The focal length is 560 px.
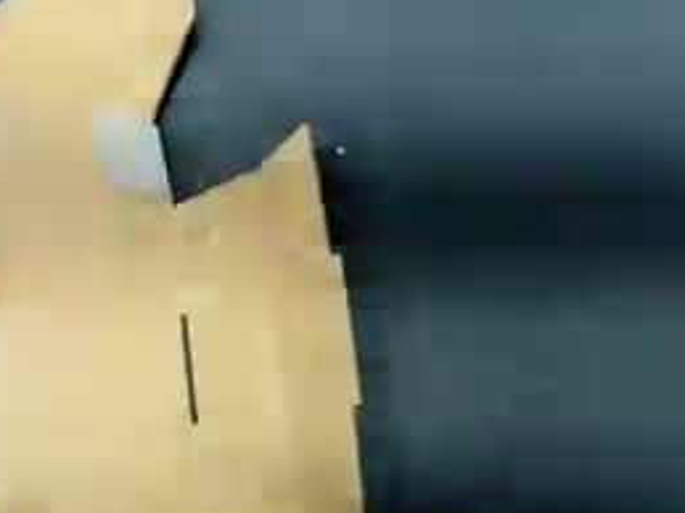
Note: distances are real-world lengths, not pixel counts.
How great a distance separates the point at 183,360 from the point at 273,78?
122mm

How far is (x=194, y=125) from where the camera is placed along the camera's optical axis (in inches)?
9.14

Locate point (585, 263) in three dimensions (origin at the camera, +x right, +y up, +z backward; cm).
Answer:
(7.7, 0.0, -16.2)

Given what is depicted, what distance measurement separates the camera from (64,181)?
0.862 feet

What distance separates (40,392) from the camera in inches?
9.77

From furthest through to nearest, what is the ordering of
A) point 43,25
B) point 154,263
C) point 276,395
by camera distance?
point 43,25 > point 154,263 > point 276,395

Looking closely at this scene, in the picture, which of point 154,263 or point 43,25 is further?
point 43,25

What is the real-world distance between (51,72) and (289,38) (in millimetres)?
164

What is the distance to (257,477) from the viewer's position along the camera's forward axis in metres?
0.191

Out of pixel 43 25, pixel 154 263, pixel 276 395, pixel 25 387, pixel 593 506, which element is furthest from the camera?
pixel 43 25

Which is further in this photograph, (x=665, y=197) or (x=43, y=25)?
(x=43, y=25)

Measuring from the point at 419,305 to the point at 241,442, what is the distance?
84mm

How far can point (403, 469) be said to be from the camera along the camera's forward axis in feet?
0.570

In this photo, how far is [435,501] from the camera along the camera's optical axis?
0.167m

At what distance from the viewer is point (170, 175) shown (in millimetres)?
233

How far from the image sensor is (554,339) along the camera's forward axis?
0.163 metres

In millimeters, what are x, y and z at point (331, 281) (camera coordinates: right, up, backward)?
(-4, -9, -194)

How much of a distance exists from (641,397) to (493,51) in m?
0.123

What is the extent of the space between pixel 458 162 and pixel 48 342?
213 millimetres

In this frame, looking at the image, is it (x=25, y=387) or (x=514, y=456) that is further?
(x=25, y=387)

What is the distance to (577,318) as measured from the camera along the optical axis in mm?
161

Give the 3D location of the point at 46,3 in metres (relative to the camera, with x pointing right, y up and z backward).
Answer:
(-0.184, 0.178, -0.305)
